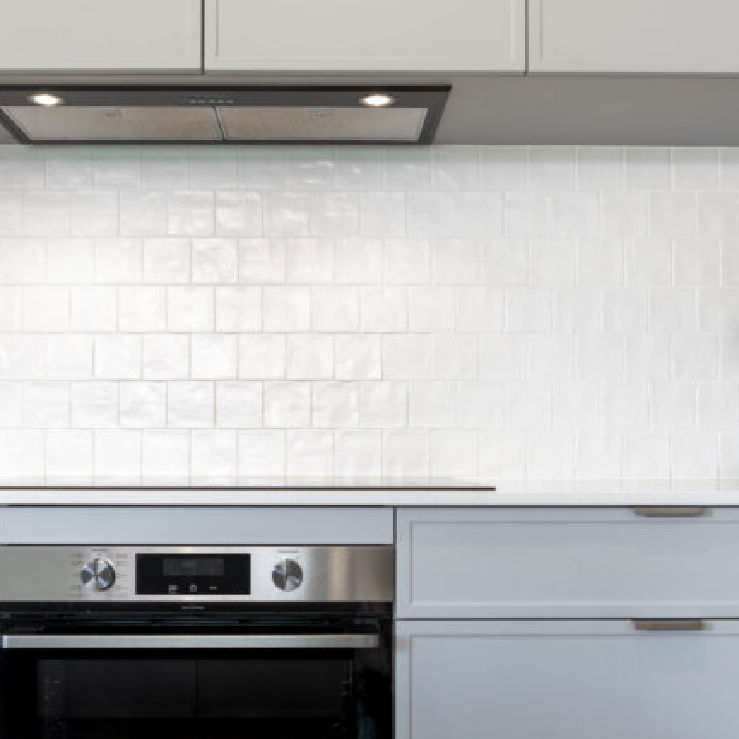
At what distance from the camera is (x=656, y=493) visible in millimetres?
1842

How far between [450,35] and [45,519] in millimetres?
1161

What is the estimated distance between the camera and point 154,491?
185 centimetres

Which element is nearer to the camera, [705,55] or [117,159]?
[705,55]

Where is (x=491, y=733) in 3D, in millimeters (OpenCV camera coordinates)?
(214, 635, 1803)

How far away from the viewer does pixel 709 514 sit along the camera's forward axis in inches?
72.9

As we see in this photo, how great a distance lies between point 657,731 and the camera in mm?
1820

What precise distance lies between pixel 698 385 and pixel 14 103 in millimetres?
1616

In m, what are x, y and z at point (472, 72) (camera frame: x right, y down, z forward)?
(0.19, -0.55, 2.05)

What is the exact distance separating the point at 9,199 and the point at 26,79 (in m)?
0.47

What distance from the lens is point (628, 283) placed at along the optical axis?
98.4 inches

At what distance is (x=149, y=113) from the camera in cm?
219

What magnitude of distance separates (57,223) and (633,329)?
1.35m

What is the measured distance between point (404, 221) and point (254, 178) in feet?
1.18

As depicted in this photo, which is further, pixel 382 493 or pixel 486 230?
pixel 486 230

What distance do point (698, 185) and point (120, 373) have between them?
1.41 m

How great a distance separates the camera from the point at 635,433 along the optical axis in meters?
2.46

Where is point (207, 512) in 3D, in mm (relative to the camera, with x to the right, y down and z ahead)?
(-279, 247, 1792)

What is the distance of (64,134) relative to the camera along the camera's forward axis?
233 centimetres

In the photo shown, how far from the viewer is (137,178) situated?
2459 millimetres

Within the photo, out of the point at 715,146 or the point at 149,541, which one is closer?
the point at 149,541
